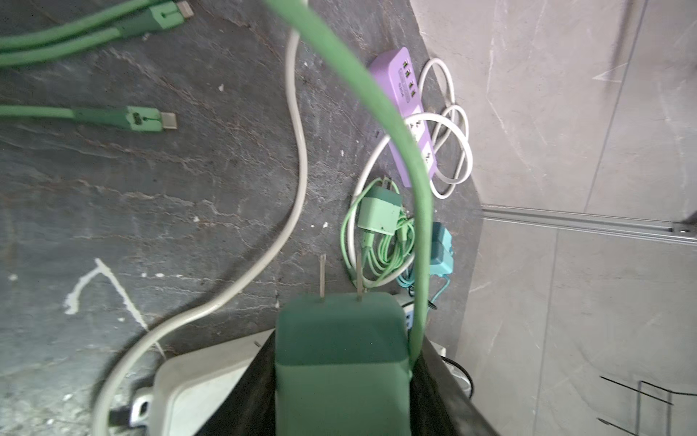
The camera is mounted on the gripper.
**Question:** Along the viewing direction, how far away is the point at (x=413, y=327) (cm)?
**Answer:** 7.3 centimeters

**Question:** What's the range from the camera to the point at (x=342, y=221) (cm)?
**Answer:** 25.5 centimeters

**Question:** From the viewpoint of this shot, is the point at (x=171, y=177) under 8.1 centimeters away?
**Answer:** no

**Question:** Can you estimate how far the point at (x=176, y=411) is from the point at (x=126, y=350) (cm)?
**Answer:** 4.2 centimeters

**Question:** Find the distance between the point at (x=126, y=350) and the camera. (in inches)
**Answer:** 5.2 inches

